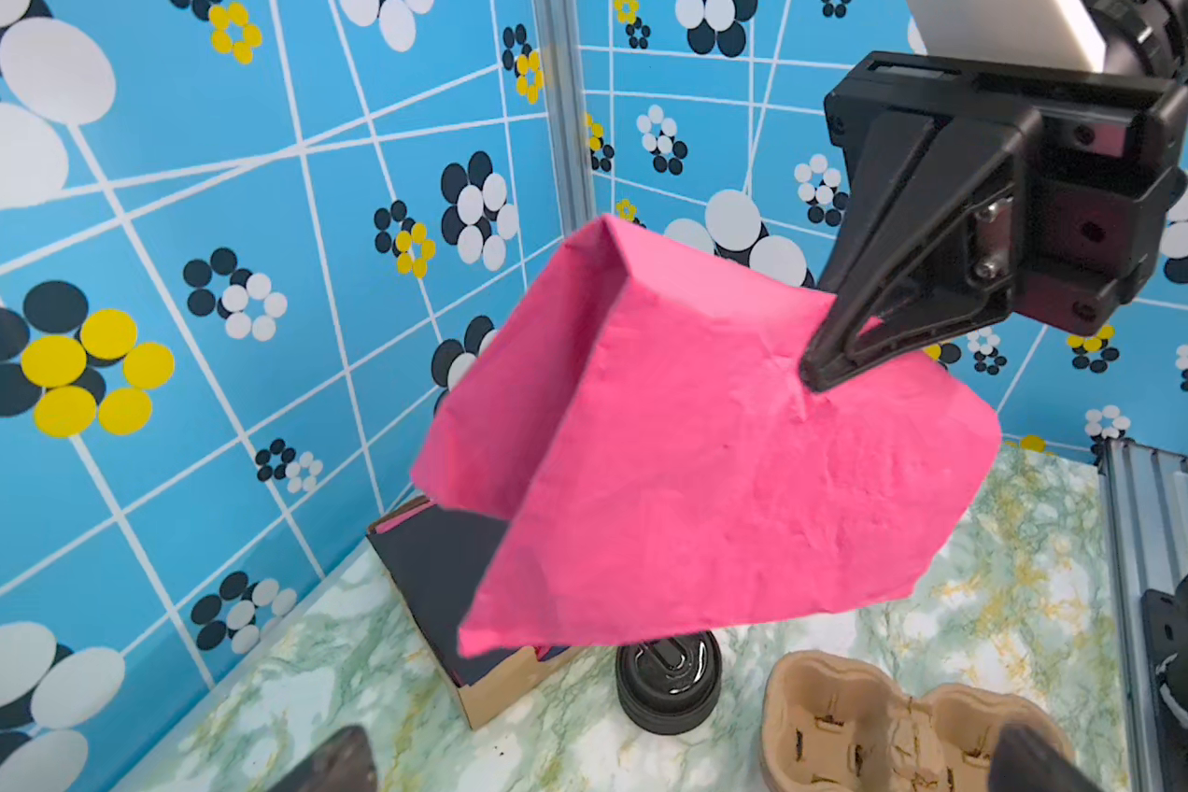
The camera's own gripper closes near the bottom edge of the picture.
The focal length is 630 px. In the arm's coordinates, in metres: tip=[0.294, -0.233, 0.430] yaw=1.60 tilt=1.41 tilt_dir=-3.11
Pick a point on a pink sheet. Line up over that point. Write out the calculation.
Pink sheet: pixel (693, 477)
Where the gripper would land: below the image
Gap right in the image ≈ 0.005 m
Gap up in the image ≈ 0.076 m
Image right, in the arm's axes = (cos(yaw), sin(yaw)) = (cos(1.60), sin(1.60)) = (-0.029, 1.000)
Image up, in the arm's axes = (-sin(yaw), cos(yaw)) = (-1.000, -0.029)
Move = gap right × image right + gap up × image up = 0.005 × (-0.029, 1.000) + 0.076 × (-1.000, -0.029) = (-0.076, 0.003) m
New position = tip + move = (0.294, -0.233) + (-0.076, 0.003) = (0.218, -0.230) m
Distance to move = √((-0.076)² + 0.003²) = 0.076 m
Lined up already (within 0.02 m)? 0.076 ≥ 0.02, so no
